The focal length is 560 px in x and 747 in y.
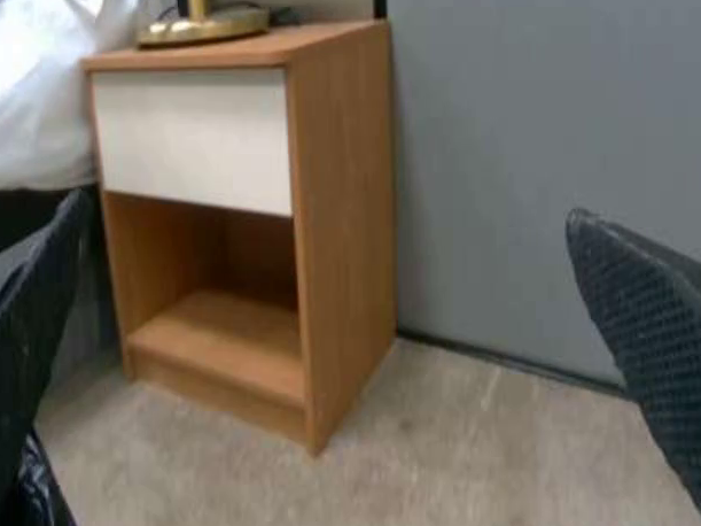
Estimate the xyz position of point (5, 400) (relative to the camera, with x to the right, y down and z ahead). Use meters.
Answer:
(-0.055, 0.016, 0.084)

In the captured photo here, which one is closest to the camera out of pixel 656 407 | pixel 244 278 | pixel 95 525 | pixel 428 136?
pixel 656 407

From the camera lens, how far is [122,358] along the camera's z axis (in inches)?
41.31

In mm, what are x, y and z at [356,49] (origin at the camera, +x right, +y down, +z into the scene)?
(7, -232, 812)

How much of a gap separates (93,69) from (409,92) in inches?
19.82

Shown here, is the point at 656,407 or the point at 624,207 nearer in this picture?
the point at 656,407

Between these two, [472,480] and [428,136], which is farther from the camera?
[428,136]

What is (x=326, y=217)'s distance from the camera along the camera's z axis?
778 mm

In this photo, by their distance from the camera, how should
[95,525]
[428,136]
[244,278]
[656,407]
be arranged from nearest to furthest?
[656,407] → [95,525] → [428,136] → [244,278]

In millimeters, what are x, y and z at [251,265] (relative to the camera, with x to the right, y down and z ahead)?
(-210, 5, 1167)

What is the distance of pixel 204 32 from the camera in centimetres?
79.5

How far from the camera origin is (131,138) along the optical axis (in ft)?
2.675

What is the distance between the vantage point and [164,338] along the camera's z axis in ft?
3.124

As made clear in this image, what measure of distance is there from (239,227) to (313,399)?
1.492ft

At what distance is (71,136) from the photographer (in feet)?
2.721

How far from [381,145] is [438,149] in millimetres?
96

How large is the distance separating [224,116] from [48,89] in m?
0.293

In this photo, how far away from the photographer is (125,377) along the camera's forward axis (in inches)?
39.29

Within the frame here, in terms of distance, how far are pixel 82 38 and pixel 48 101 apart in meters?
0.099

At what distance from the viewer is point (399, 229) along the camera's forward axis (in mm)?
1012

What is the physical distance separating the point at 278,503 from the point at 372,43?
52.2cm

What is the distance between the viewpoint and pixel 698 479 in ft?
0.311

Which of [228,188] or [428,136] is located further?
[428,136]
